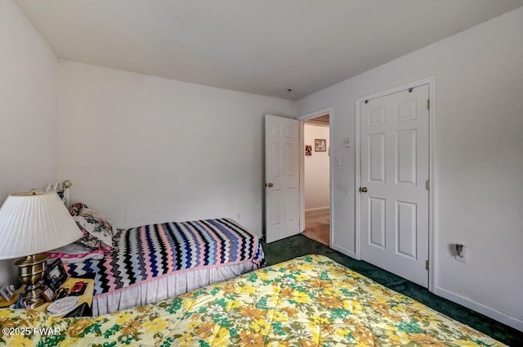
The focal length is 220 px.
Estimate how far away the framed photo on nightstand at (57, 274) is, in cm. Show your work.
Edge pixels: (63, 263), (44, 284)
Real span ≈ 17.5 cm
Span in pixels = √((63 − 44)² + (284 − 263)²) = 28 px
Depth = focal length × real span / span in pixels = 220 × 17.5 / 28 = 137.5 cm
